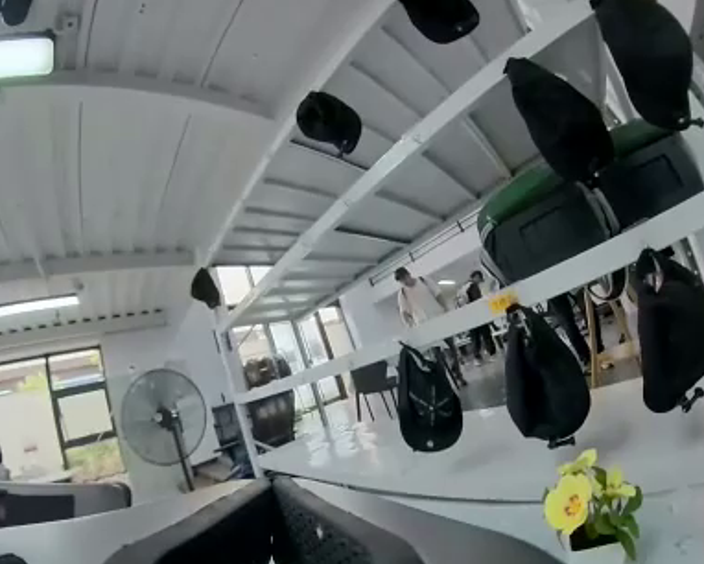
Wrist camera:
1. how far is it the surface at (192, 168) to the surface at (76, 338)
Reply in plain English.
Close to 342 centimeters.
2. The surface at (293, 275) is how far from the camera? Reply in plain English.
119 centimeters.
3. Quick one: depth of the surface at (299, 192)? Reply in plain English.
The camera is 138 centimeters from the surface at (299, 192).
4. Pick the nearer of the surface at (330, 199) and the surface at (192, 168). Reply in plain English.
Looks like the surface at (330, 199).
